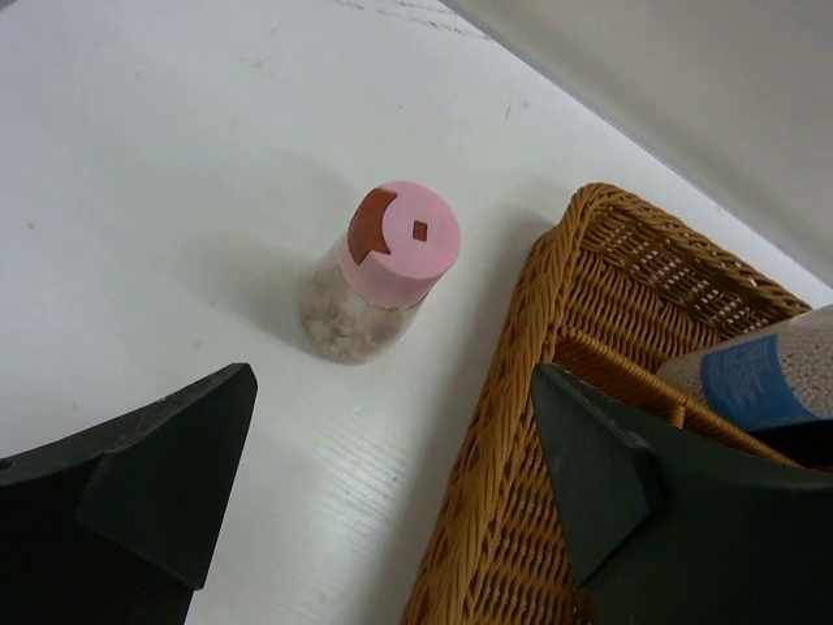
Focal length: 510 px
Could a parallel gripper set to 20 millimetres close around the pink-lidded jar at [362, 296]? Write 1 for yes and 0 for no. 0
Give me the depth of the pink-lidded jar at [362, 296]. ~9.1 inches
